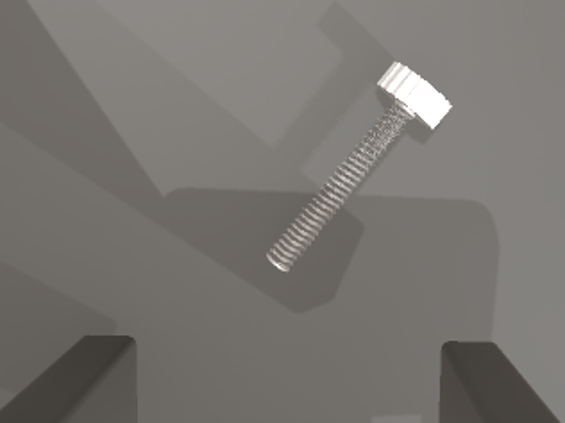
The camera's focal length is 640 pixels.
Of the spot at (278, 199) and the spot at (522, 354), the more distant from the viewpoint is the spot at (522, 354).
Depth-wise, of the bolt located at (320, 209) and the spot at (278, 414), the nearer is the bolt located at (320, 209).
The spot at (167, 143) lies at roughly 10.5 cm from the camera.
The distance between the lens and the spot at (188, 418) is 12.6 cm.
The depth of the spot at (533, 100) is 11.6 cm.
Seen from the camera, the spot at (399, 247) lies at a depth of 12.1 cm.
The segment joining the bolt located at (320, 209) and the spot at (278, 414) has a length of 4.8 cm.
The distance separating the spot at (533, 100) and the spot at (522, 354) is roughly 5.6 cm.
